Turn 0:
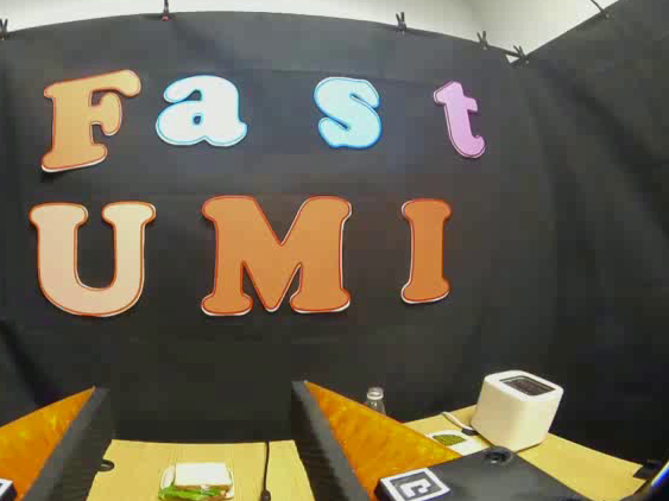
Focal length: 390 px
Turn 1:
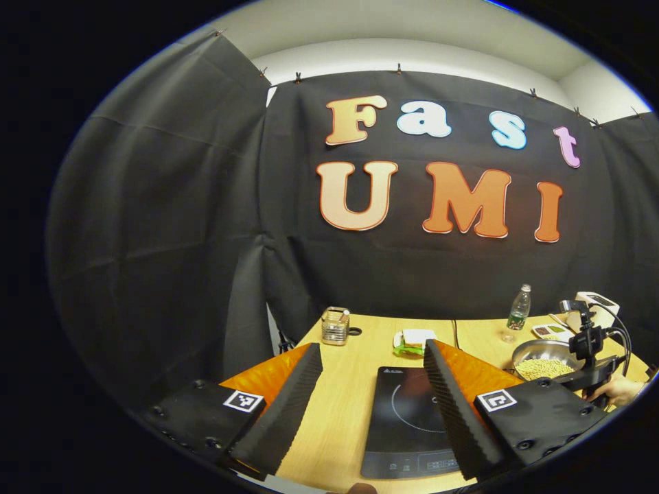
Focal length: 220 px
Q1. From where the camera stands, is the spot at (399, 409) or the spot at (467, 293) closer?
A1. The spot at (399, 409).

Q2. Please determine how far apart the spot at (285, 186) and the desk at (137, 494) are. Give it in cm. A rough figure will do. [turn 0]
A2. 85cm.

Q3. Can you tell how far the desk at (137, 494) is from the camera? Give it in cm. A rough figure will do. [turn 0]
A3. 50cm.

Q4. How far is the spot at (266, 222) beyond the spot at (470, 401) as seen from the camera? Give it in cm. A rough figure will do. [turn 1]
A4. 92cm.

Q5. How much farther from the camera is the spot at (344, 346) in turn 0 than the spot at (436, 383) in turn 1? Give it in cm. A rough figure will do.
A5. 88cm.

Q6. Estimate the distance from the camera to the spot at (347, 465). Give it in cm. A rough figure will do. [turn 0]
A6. 9cm.

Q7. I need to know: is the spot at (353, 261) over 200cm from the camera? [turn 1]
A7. Nope.

